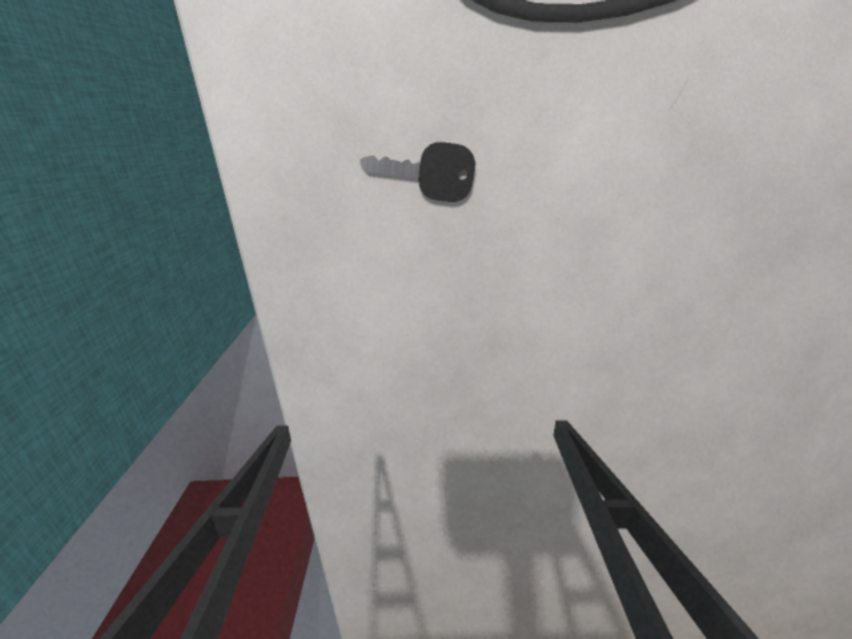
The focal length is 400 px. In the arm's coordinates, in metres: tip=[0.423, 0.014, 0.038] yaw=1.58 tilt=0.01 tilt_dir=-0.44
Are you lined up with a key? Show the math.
Key: at (433, 171)
Going straight down, the gripper lands at: (421, 296)
Gap right in the picture: about 0.006 m
Gap up in the picture: about 0.058 m
Picture right, in the arm's axes = (cos(yaw), sin(yaw)) = (cos(1.58), sin(1.58)) = (-0.009, 1.000)
Picture up, in the arm's axes = (-sin(yaw), cos(yaw)) = (-1.000, -0.009)
Move = gap right * picture right + gap up * picture up = 0.006 * (-0.009, 1.000) + 0.058 * (-1.000, -0.009) = (-0.058, 0.005) m
New position = tip + move = (0.423, 0.014) + (-0.058, 0.005) = (0.365, 0.019) m
Length of the move = sqrt((-0.058)^2 + 0.005^2) = 0.058 m
Lined up (within 0.02 m)? 0.058 >= 0.02, so no
